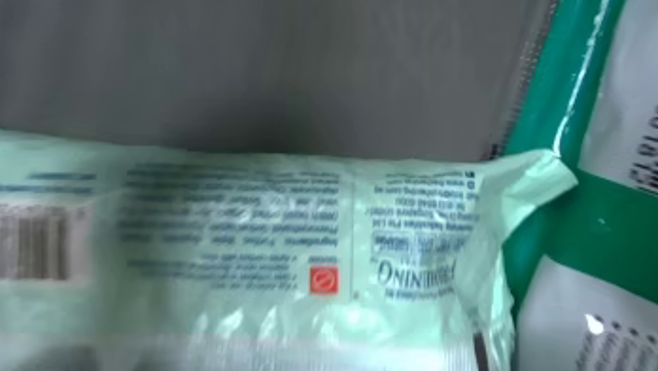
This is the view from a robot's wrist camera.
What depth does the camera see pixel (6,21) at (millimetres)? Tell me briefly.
Pixel (6,21) has a depth from the camera of 135 millimetres.
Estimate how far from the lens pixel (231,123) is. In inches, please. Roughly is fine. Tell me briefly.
The estimated depth of pixel (231,123) from the camera is 5 inches.
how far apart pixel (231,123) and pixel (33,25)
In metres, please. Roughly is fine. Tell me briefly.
The vector from pixel (231,123) to pixel (33,25) has a length of 0.05 metres.
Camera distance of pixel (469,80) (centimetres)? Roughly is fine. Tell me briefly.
Looking through the camera, pixel (469,80) is about 14 centimetres away.
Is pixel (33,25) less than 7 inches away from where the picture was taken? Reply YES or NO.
YES
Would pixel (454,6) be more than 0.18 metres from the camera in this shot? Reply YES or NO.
NO
